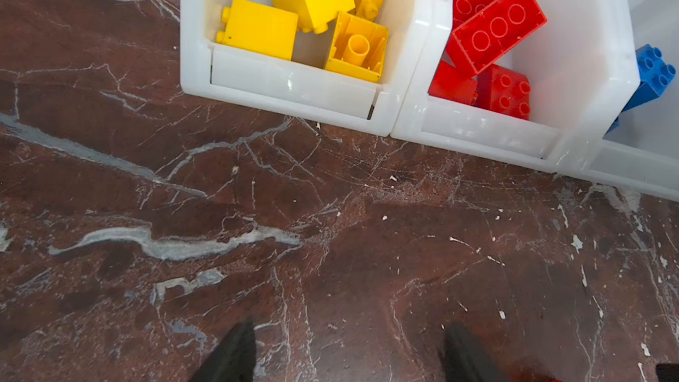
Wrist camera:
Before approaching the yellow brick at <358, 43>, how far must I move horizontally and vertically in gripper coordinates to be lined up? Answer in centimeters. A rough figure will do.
You'd move 1 cm right and 5 cm up.
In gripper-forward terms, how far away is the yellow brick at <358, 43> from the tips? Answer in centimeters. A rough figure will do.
Estimated 15 cm.
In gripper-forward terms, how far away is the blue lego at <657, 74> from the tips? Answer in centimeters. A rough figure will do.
Estimated 20 cm.
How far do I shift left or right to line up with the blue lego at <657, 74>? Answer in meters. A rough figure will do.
About 0.24 m right, I think.
